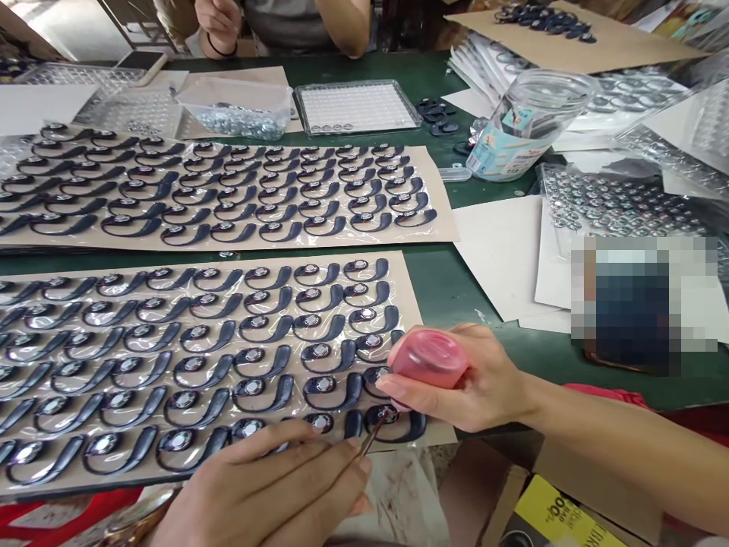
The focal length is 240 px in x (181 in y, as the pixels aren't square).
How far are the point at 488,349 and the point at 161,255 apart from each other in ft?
1.17

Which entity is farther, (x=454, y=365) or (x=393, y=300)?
(x=393, y=300)

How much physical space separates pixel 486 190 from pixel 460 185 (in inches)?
1.61

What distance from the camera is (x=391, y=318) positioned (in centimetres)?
25.4

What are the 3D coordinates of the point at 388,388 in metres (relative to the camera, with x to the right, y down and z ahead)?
(0.014, 0.088, 0.138)

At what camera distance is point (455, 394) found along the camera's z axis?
0.14m

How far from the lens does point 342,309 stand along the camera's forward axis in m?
0.26

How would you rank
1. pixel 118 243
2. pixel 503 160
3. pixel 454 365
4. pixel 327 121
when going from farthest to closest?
pixel 327 121
pixel 503 160
pixel 118 243
pixel 454 365

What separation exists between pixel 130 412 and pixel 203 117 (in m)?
0.55

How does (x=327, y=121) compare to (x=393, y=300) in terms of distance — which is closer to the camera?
(x=393, y=300)

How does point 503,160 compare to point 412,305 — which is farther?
point 503,160

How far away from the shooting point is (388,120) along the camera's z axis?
17.32 inches

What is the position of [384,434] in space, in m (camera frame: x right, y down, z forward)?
(0.017, 0.180, 0.202)

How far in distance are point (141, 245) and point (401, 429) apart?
0.37m

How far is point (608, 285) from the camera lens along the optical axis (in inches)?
10.71

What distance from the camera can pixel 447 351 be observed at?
139mm

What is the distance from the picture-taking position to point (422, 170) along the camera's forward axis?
348 mm

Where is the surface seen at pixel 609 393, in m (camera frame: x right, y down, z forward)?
(0.221, 0.144, 0.223)

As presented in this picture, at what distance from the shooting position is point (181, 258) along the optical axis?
28.0 centimetres

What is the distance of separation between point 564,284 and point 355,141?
44.1 cm

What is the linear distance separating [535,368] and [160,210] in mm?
490

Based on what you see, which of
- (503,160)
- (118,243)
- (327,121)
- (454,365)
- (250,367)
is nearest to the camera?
(454,365)

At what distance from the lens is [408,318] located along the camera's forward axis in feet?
0.84
